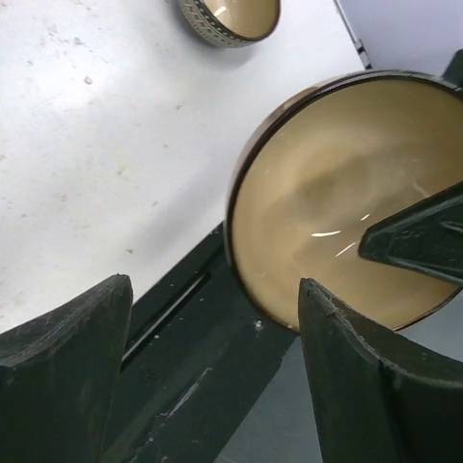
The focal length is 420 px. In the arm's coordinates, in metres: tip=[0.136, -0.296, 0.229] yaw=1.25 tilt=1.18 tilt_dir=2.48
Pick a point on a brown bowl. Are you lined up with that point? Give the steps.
Brown bowl: at (382, 135)
Where the gripper would land if lowered vertically: (44, 295)
Gap right in the image: about 0.075 m
Gap up in the image: about 0.069 m
Image right, in the arm's axes = (cos(yaw), sin(yaw)) = (cos(1.25), sin(1.25)) = (0.315, 0.949)
Image up, in the arm's axes = (-sin(yaw), cos(yaw)) = (-0.949, 0.315)
Move = gap right * image right + gap up * image up = 0.075 * (0.315, 0.949) + 0.069 * (-0.949, 0.315) = (-0.042, 0.093) m
Goal = tip + move = (0.136, -0.296) + (-0.042, 0.093) = (0.094, -0.203) m
Distance to move = sqrt((-0.042)^2 + 0.093^2) = 0.102 m
Lined up (within 0.02 m)? 0.102 >= 0.02, so no
